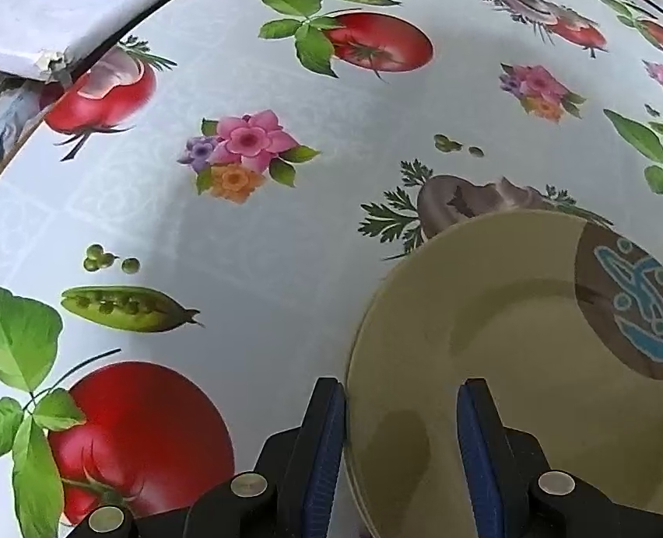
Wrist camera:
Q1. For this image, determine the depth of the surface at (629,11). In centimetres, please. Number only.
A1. 38.4

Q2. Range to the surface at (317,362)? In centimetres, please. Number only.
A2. 16.3

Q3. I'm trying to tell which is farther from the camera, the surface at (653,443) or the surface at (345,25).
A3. surface at (345,25)

